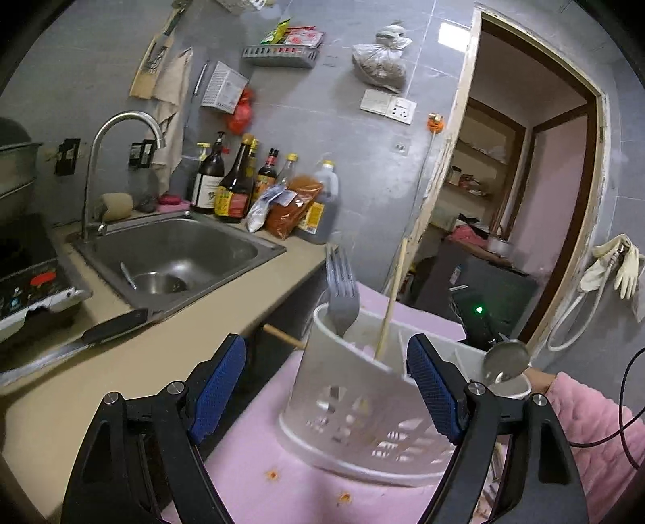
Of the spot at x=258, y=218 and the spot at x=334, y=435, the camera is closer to the spot at x=334, y=435.
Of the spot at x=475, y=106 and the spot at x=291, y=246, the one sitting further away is the spot at x=475, y=106.
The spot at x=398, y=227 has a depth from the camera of 75.3 cm.
